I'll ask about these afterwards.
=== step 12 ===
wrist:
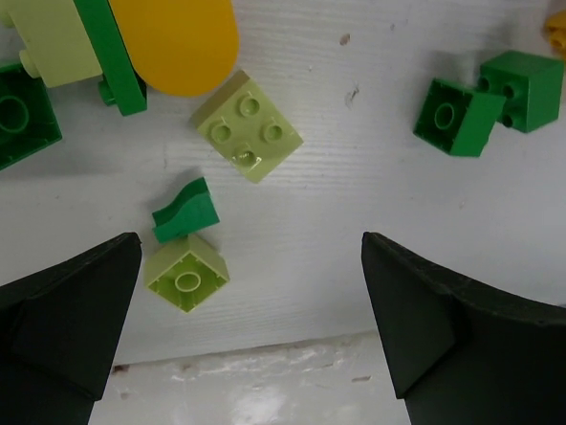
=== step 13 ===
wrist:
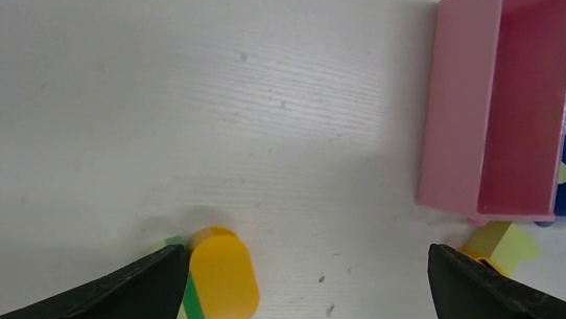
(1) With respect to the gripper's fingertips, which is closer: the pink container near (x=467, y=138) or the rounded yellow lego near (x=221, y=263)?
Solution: the rounded yellow lego
